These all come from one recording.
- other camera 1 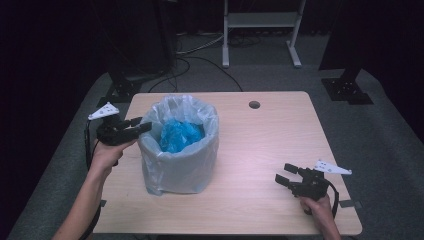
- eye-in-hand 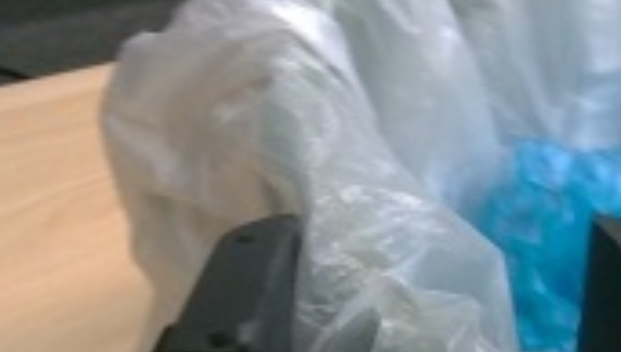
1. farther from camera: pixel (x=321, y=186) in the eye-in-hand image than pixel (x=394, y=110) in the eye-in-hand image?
No.
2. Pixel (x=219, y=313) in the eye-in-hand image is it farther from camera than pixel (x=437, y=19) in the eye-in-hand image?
No.
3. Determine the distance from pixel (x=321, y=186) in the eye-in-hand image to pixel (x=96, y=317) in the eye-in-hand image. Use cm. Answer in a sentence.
Pixel (x=321, y=186) in the eye-in-hand image and pixel (x=96, y=317) in the eye-in-hand image are 24.5 centimetres apart.
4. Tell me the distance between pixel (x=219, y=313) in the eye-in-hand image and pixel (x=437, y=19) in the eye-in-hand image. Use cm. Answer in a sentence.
The actual distance between pixel (x=219, y=313) in the eye-in-hand image and pixel (x=437, y=19) in the eye-in-hand image is close to 12.7 centimetres.
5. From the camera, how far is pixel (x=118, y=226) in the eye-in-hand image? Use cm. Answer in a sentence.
The depth of pixel (x=118, y=226) in the eye-in-hand image is 38.6 centimetres.
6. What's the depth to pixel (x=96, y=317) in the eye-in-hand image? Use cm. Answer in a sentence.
The z-distance from the camera to pixel (x=96, y=317) in the eye-in-hand image is 34.3 centimetres.
